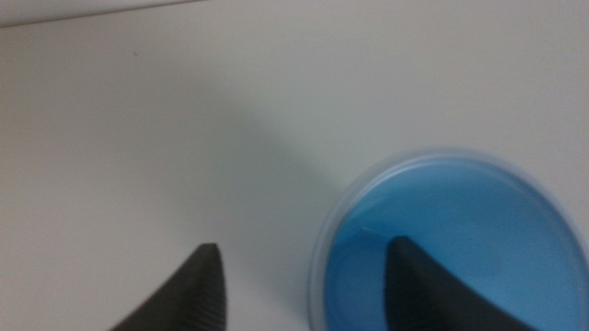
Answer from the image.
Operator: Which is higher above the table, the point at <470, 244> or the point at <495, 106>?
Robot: The point at <470, 244>
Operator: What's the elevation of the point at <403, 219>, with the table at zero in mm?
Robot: Approx. 19 mm
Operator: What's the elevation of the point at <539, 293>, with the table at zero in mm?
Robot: Approx. 18 mm
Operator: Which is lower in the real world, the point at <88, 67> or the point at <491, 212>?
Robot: The point at <88, 67>
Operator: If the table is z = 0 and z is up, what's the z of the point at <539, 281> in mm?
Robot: Approx. 17 mm
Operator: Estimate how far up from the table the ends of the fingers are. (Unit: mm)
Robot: Approx. 52 mm
